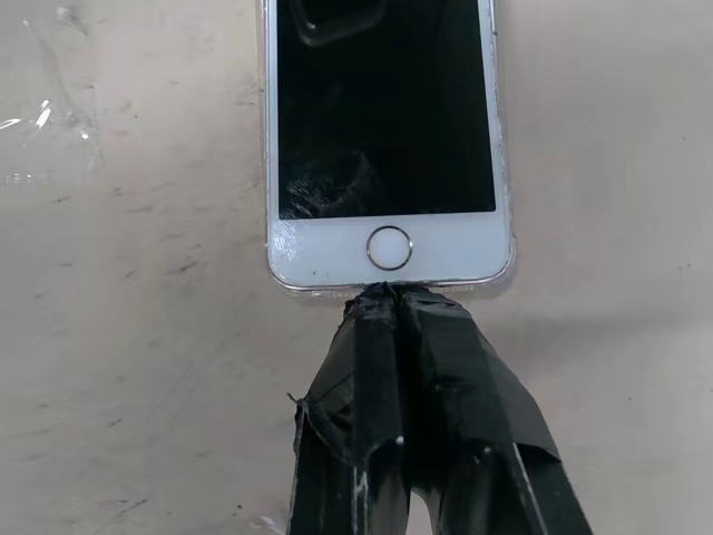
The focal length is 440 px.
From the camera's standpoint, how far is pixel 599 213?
11.3 centimetres

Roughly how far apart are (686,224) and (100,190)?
0.157 meters

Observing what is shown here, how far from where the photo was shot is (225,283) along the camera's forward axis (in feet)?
0.373

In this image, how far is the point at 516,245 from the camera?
0.368ft

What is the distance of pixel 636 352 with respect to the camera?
11.2 centimetres

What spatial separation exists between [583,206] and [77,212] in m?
0.135

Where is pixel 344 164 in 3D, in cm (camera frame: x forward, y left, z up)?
(10.9, 0.2, 2.6)

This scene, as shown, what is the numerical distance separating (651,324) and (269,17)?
0.420 feet

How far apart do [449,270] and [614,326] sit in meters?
0.046

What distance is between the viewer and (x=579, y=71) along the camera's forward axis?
0.377 feet

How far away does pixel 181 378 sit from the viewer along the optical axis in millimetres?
114

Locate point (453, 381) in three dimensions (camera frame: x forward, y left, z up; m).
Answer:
(0.062, -0.014, -0.016)

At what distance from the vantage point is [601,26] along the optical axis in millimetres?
116

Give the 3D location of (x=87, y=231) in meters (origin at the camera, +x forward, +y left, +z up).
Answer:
(0.117, 0.071, 0.010)

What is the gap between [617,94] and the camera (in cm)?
11.5

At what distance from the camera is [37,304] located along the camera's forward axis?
0.116 metres

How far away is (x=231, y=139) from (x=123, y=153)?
0.100 feet
